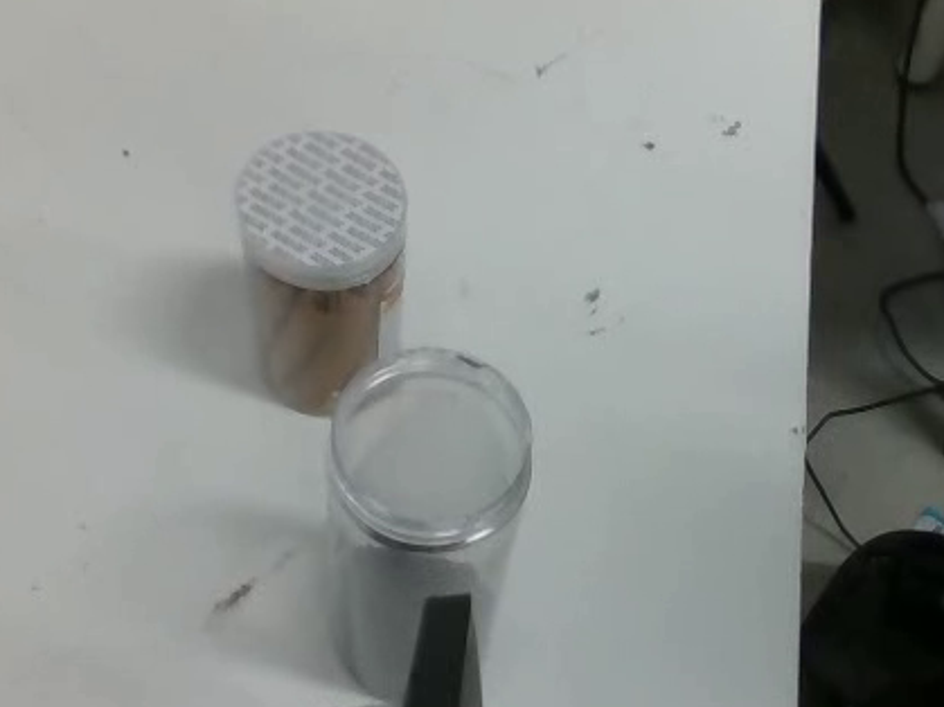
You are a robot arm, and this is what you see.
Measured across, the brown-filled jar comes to 6 centimetres.
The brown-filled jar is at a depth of 52 centimetres.
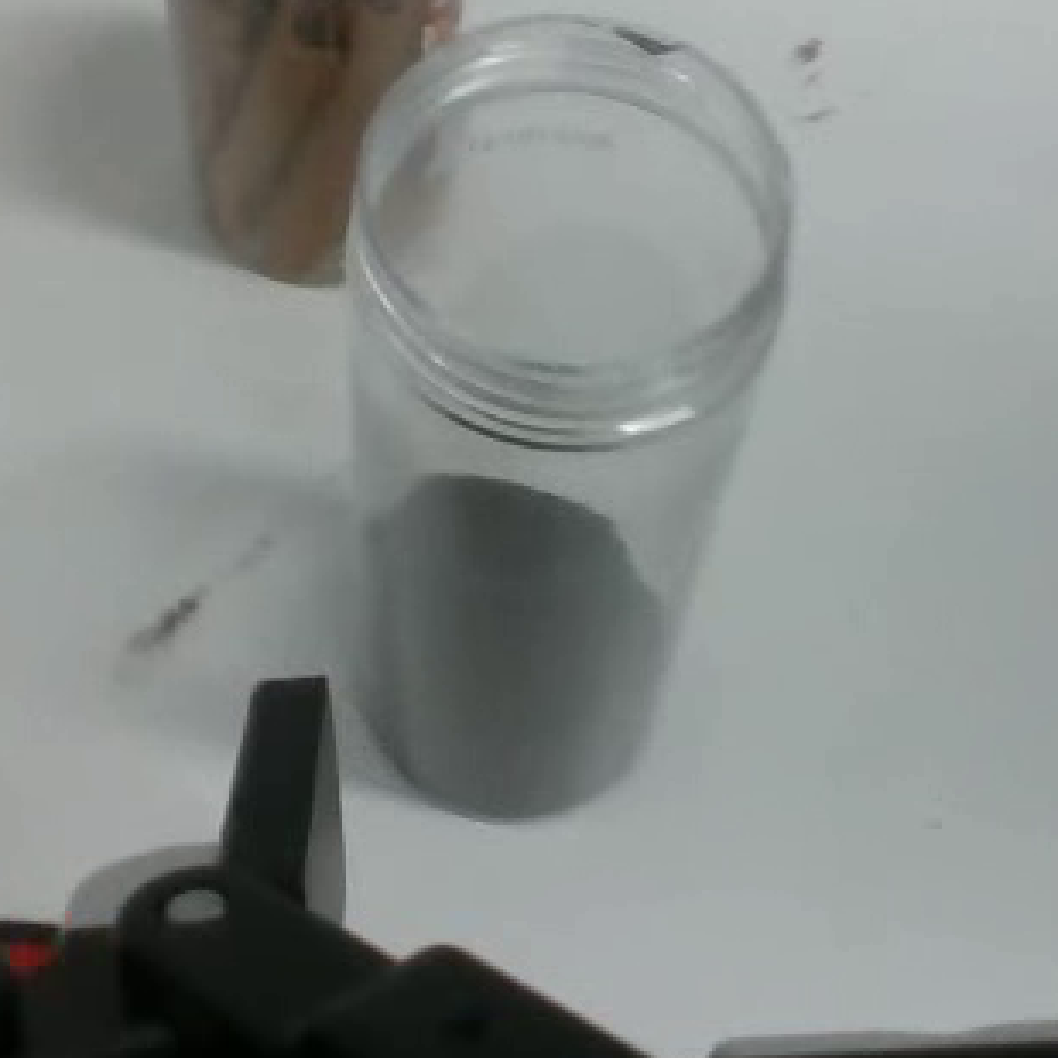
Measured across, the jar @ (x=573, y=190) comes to 6 centimetres.
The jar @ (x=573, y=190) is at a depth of 29 centimetres.
